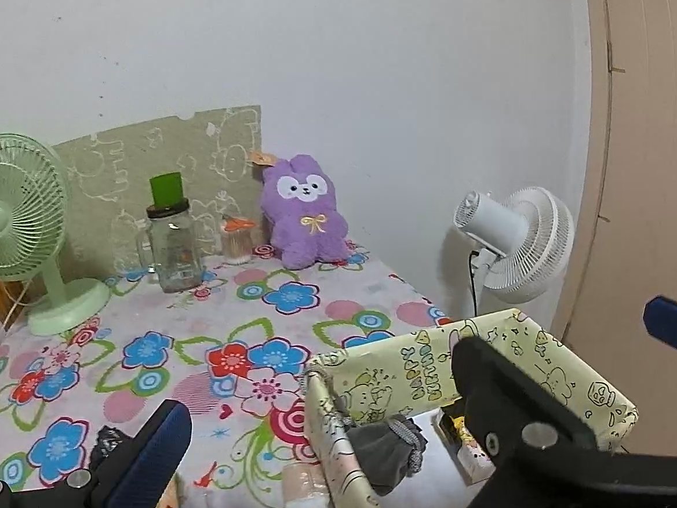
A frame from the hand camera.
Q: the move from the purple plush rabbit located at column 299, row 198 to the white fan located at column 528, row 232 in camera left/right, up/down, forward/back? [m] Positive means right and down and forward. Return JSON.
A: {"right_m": 0.488, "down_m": 0.023, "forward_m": 0.110}
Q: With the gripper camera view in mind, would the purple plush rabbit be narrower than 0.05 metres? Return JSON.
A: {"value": false}
